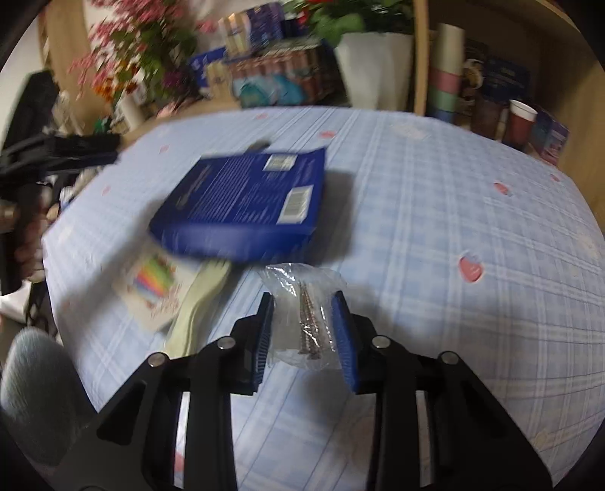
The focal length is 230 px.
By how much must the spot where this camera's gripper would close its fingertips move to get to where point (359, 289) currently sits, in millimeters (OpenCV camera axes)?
(40, -2, 35)

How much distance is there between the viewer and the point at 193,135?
431mm

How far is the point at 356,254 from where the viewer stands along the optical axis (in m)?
0.184

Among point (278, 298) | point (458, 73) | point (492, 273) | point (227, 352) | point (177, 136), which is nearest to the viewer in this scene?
point (227, 352)

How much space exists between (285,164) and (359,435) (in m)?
0.228

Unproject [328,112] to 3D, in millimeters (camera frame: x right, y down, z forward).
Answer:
(49, -248, 395)

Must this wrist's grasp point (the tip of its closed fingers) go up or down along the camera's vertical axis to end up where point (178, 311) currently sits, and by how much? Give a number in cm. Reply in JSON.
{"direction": "down", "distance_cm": 2.1}

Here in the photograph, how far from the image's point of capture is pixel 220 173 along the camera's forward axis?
216 mm

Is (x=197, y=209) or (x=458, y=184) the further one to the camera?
(x=458, y=184)

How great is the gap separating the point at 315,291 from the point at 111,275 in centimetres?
24.7

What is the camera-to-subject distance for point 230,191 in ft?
0.639

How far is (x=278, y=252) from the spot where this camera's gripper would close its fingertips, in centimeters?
4.4

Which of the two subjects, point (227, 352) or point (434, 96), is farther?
point (434, 96)

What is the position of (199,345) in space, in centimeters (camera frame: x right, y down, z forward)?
(-7.7, 7.7, 14.8)

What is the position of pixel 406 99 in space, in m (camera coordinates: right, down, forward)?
(0.226, -0.311, 0.401)

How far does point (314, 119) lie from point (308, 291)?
0.353m

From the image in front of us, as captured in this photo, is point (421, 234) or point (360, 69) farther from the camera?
point (360, 69)

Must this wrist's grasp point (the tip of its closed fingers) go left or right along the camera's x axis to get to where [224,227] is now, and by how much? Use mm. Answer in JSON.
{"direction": "left", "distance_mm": 58}

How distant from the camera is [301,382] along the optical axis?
0.127 meters

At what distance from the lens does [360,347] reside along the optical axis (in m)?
0.074

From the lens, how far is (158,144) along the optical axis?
18.22 inches

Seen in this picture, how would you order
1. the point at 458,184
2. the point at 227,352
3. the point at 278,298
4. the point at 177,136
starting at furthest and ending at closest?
the point at 177,136
the point at 458,184
the point at 278,298
the point at 227,352

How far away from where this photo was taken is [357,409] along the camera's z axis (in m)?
0.111

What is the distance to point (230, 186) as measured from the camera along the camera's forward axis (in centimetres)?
20.1

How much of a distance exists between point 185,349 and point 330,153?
273 millimetres

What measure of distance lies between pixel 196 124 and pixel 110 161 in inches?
13.99

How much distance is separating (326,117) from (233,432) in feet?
1.476
